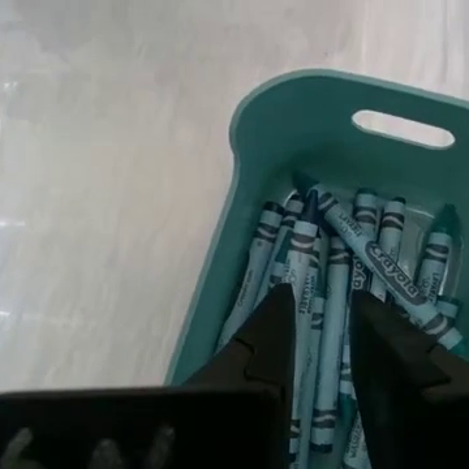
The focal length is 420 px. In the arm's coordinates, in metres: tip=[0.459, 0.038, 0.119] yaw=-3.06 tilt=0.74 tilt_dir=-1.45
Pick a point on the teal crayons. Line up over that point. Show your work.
Teal crayons: pixel (360, 269)
Where the gripper would land: (317, 338)
Offset right in the picture ≈ 0.017 m
Offset up in the picture ≈ 0.027 m
Picture right, in the arm's axes = (cos(yaw), sin(yaw)) = (cos(-3.06), sin(-3.06)) = (-0.997, -0.082)
Picture up, in the arm's axes = (-sin(yaw), cos(yaw)) = (0.082, -0.997)
Move = offset right · picture right + offset up · picture up = 0.017 · (-0.997, -0.082) + 0.027 · (0.082, -0.997) = (-0.015, -0.028) m
Target = tip + move = (0.459, 0.038) + (-0.015, -0.028) = (0.444, 0.010) m
Length of the move = √((-0.015)² + (-0.028)²) = 0.032 m
Lined up before moving (within 0.02 m)? 0.032 ≥ 0.02, so no
